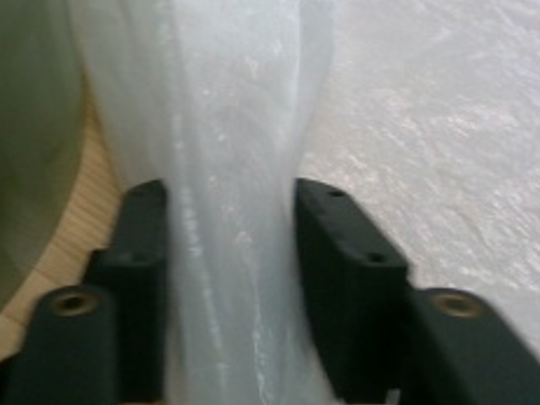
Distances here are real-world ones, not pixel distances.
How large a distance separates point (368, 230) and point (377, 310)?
14 mm

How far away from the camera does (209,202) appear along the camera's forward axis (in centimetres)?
10.0

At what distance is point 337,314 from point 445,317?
0.61 inches

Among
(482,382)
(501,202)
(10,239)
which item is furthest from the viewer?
(501,202)

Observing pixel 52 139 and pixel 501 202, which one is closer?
pixel 52 139

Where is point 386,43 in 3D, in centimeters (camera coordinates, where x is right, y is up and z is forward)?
(3.5, 4.8, 16.1)

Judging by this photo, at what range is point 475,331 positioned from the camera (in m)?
0.067

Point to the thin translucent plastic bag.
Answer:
[244,148]

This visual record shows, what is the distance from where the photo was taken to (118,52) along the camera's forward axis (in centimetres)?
12.9

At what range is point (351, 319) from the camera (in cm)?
7.6

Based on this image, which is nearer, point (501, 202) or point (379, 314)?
point (379, 314)

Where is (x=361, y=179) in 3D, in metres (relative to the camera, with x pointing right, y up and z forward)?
(0.021, 0.006, 0.127)

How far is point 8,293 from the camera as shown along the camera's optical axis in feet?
0.333

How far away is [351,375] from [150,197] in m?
0.045

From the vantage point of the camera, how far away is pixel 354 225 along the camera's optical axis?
0.085 meters

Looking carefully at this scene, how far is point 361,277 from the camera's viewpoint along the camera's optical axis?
7.4cm

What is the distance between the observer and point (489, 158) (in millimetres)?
129
